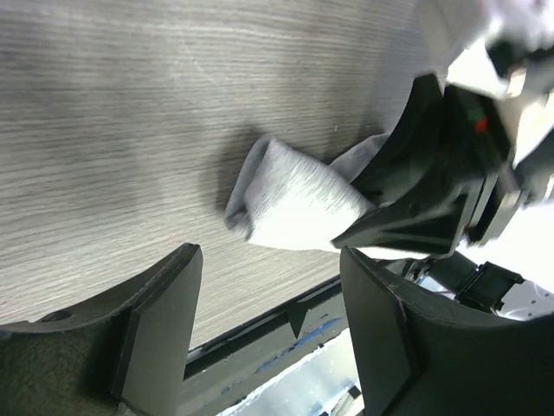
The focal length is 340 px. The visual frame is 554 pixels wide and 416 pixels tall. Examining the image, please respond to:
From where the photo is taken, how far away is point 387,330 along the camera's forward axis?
89mm

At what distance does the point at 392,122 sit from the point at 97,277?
0.221 meters

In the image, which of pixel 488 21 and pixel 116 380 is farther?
pixel 488 21

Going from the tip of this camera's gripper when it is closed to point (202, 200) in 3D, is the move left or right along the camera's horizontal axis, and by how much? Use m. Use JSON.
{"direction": "left", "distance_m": 0.036}

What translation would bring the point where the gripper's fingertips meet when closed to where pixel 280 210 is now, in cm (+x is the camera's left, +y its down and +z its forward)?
(-0.5, -1.8, 4.3)

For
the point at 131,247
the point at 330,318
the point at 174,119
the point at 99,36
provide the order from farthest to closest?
the point at 330,318, the point at 131,247, the point at 174,119, the point at 99,36

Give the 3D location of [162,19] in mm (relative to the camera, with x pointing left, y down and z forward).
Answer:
(41, -67, 118)

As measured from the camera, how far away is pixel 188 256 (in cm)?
12.5

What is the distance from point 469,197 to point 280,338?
0.259 meters

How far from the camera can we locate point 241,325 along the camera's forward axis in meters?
0.310

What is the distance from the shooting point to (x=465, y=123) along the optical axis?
159mm

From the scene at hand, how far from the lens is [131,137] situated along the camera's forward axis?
13.5cm

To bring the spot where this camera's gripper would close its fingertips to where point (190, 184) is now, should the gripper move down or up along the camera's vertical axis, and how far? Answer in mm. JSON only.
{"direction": "up", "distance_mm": 31}

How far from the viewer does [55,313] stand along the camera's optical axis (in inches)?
2.95

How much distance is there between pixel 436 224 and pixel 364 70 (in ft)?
0.336

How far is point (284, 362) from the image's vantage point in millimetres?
400

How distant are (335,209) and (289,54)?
9.4 cm

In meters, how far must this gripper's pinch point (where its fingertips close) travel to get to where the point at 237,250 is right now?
0.078

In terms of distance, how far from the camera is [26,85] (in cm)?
10.5

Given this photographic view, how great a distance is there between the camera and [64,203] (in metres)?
0.133

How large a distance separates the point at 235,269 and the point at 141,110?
0.435 ft

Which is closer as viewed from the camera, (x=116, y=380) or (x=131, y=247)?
(x=116, y=380)

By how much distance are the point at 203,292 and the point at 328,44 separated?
168 millimetres

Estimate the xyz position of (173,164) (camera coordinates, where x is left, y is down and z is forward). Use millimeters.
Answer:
(48, -21, 155)

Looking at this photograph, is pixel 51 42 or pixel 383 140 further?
pixel 383 140

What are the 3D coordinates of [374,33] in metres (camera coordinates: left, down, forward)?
(-0.054, -0.100, 0.190)

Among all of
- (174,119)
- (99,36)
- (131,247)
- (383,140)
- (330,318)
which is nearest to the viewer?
(99,36)
